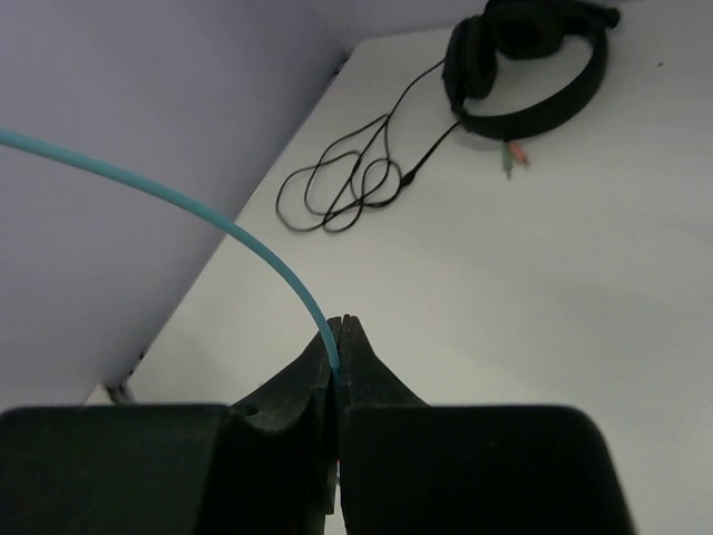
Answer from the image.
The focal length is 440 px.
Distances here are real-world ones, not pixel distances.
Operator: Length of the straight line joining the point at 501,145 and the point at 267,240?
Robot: 340 mm
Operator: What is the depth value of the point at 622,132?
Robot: 383 mm
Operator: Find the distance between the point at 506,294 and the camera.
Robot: 372 mm
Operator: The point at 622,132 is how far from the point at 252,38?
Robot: 587 mm
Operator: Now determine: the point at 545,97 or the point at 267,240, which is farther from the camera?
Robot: The point at 267,240
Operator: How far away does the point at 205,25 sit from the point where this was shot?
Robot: 668 mm
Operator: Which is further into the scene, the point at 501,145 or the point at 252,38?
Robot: The point at 252,38
